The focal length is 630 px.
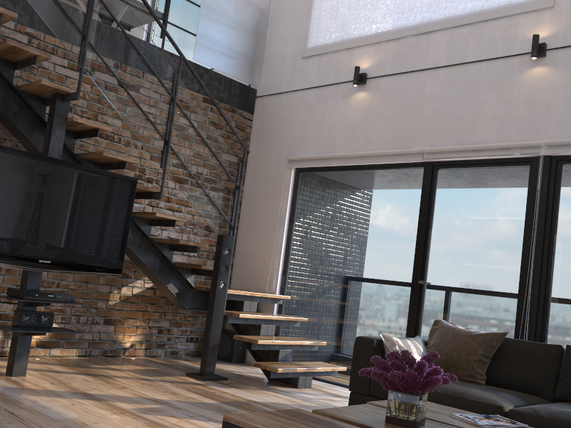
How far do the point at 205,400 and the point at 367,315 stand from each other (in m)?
1.86

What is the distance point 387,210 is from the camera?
5.65m

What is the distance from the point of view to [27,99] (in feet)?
15.4

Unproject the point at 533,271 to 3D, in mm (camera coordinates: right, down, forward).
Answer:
(1840, 429, 4592)

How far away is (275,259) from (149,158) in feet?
5.22

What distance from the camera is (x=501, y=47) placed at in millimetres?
5054

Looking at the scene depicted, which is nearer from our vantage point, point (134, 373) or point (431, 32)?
point (134, 373)

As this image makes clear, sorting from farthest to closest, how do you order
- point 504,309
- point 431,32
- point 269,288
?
point 269,288, point 431,32, point 504,309

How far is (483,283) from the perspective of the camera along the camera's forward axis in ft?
16.1

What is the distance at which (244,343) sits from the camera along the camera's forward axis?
577cm

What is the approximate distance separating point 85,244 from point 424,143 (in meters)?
2.88

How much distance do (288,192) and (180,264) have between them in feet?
4.73

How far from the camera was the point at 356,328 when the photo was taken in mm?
5660

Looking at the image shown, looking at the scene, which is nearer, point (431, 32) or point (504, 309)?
point (504, 309)

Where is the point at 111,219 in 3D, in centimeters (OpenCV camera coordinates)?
(-128, 4, 473)

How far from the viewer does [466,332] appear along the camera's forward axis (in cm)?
420

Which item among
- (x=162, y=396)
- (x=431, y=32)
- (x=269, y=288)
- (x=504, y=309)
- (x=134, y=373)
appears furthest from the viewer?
(x=269, y=288)

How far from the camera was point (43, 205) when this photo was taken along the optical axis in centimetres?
436

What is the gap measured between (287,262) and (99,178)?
2331 millimetres

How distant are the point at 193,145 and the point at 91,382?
2001 mm

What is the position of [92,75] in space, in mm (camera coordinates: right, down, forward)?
(-1379, -991, 4594)

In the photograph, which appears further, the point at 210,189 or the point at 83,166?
the point at 210,189

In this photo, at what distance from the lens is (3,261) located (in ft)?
13.8
